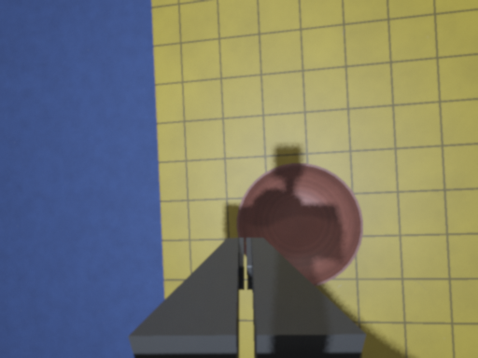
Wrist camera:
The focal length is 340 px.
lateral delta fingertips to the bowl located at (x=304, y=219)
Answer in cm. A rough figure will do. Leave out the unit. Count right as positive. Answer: 9
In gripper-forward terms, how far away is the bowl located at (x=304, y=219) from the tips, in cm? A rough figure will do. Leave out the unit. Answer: 27
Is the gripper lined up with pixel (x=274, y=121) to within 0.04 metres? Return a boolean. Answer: False
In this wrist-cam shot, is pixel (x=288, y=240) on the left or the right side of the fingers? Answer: right
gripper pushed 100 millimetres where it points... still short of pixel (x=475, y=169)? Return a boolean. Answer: True
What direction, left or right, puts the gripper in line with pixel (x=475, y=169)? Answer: right
